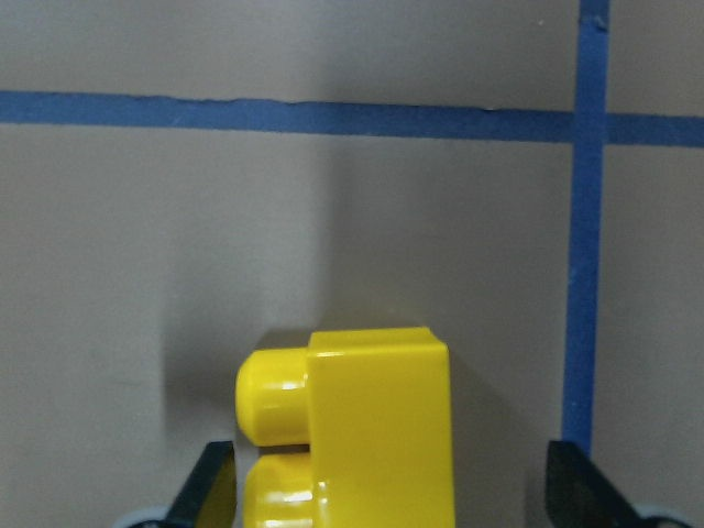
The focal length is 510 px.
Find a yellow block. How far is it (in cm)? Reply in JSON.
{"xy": [363, 395], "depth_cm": 13.5}
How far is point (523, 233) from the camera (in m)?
0.16
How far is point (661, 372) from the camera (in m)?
0.17
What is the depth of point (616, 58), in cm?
16.4
